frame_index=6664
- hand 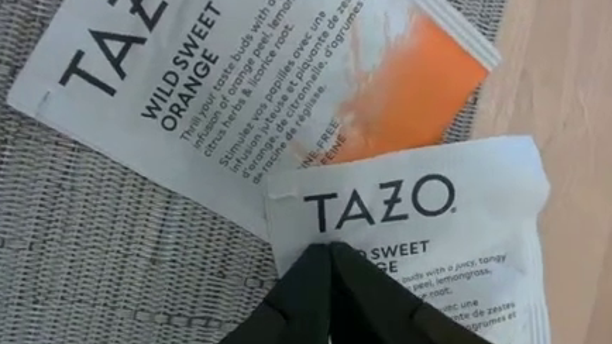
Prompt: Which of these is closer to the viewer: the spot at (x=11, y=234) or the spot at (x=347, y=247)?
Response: the spot at (x=11, y=234)

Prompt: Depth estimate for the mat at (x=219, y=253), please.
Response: about 7.9 cm

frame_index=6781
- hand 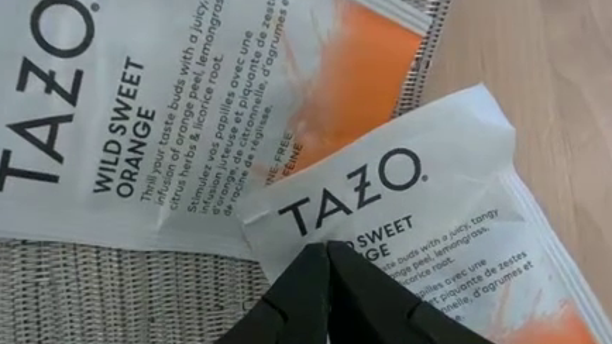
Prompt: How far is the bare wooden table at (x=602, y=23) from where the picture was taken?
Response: about 14.2 cm

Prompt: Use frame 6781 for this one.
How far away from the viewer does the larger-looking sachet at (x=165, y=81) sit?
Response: about 10.0 cm

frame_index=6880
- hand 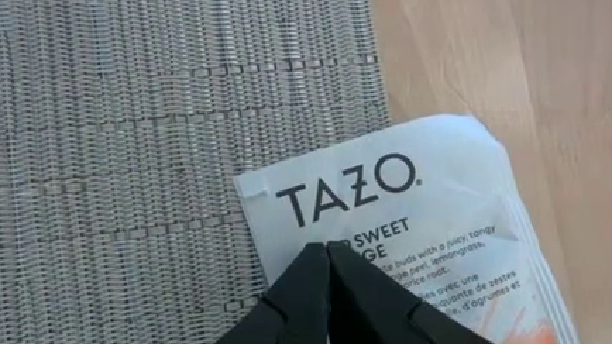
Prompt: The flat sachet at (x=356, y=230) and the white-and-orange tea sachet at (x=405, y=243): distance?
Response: about 1.4 cm

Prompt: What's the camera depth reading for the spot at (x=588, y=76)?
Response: about 14.3 cm

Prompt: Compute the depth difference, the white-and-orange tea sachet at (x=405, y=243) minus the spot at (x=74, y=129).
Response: about 2.1 cm

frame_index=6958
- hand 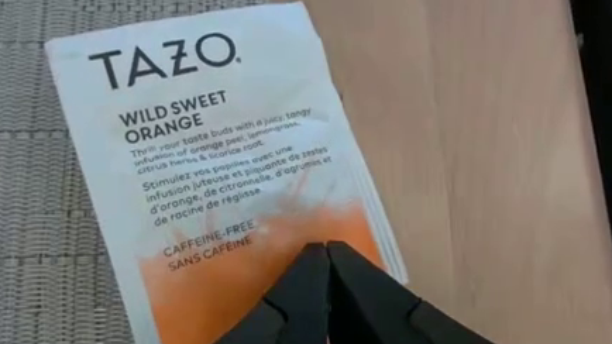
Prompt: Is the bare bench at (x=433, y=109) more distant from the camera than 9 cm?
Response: yep

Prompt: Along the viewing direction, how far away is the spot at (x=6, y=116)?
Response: about 9.9 cm

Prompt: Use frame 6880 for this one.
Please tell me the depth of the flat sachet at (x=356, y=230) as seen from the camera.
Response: about 11.0 cm

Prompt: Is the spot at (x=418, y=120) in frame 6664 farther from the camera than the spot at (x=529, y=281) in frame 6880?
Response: nope

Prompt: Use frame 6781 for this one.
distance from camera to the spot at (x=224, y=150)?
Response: about 10.8 cm

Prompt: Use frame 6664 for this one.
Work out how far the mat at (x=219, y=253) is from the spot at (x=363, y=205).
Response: about 2.8 cm

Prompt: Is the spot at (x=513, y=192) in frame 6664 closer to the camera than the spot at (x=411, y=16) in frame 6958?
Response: yep

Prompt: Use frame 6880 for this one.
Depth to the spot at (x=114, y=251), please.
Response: about 8.8 cm

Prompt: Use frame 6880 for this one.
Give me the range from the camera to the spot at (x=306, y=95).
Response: about 11.0 cm

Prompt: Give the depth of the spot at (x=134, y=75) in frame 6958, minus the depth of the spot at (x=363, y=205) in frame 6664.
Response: 2.0 cm

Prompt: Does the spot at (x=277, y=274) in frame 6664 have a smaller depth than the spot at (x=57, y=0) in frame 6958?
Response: yep

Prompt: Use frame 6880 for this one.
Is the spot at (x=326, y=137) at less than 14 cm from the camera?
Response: yep

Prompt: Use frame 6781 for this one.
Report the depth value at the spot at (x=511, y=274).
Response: about 12.5 cm

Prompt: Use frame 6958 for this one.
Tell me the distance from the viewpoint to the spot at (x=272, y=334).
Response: about 6.1 cm

